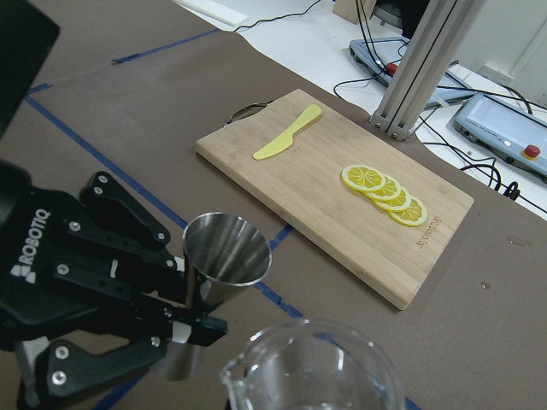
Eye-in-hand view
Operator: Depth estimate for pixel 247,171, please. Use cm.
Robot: 50.7
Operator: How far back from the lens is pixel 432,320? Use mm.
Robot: 436
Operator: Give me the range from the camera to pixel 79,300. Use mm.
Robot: 182
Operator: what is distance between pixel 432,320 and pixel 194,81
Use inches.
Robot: 19.6
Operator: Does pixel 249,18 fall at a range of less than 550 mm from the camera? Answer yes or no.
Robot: no
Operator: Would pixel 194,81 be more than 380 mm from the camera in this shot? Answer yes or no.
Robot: yes
